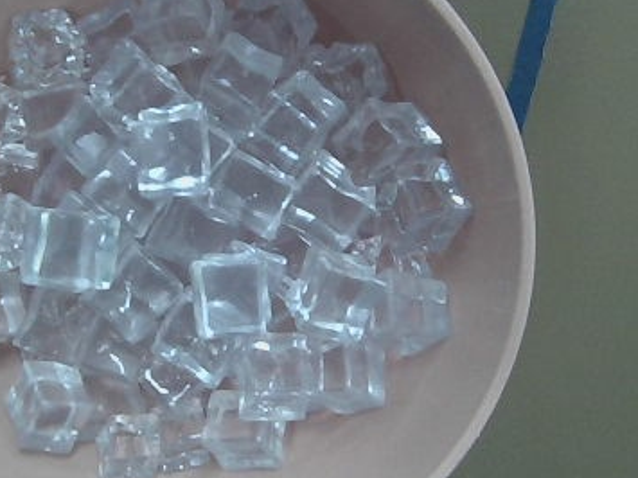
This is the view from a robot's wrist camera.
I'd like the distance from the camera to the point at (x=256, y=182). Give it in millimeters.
266 millimeters
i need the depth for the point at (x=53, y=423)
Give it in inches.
10.8 inches
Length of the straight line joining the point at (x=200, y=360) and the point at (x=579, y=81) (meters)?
0.178 meters
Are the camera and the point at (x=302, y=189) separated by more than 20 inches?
no
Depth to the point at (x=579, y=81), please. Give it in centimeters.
32.6 centimeters
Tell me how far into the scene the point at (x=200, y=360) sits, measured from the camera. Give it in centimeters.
27.3 centimeters
